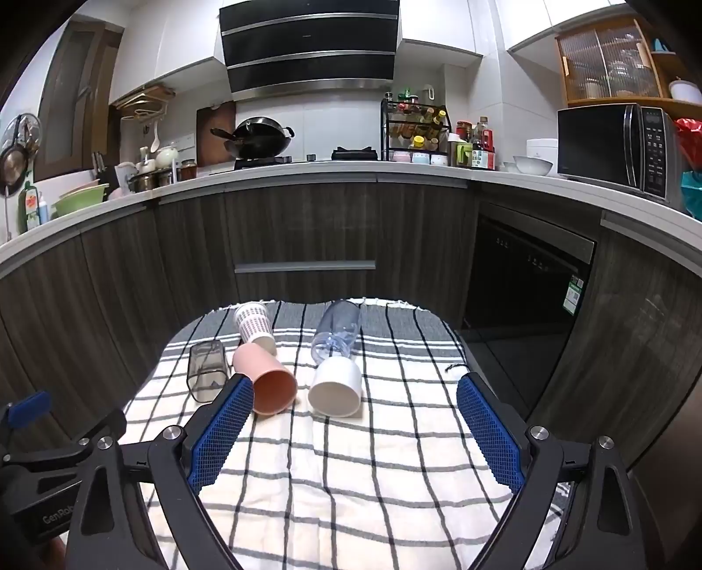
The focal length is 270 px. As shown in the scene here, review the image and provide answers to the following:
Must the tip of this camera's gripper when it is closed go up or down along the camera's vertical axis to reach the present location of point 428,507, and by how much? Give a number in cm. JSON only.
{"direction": "down", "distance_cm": 18.0}

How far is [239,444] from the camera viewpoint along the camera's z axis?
0.288 meters

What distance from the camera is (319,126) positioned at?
1.278 metres

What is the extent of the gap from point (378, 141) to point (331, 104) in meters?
0.351

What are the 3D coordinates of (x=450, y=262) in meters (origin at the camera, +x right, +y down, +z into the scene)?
(0.398, -0.163, 1.069)

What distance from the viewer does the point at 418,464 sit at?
0.888ft

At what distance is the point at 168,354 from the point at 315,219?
71.8 cm

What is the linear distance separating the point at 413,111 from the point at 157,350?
166.7 centimetres

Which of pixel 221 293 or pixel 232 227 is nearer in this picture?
pixel 232 227

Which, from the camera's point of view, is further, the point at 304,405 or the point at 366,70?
the point at 366,70

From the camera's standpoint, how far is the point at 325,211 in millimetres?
969

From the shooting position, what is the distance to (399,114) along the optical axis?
110.0 cm

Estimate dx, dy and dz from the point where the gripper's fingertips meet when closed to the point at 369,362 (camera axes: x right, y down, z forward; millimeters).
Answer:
(23, 66, 319)

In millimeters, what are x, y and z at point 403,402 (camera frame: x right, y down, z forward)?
(70, 144, 363)

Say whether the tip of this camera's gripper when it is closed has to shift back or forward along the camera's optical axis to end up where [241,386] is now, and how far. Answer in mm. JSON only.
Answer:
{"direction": "back", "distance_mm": 31}

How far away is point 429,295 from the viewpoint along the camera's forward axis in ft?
3.720

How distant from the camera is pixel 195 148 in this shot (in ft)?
4.113

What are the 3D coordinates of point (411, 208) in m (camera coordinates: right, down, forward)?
(0.215, -0.353, 0.970)

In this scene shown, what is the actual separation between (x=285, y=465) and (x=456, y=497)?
19.7 centimetres

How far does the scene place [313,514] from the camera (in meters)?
0.211

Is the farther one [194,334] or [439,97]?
[439,97]

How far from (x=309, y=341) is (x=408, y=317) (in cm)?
21.7

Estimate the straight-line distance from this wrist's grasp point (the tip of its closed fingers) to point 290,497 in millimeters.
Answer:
211

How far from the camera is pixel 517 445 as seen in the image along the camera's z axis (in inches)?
2.48

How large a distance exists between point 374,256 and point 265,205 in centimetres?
47.1

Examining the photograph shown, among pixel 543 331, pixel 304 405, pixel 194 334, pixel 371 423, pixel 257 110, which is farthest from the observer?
pixel 257 110

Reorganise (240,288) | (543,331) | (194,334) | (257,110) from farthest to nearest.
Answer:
(257,110) → (240,288) → (543,331) → (194,334)
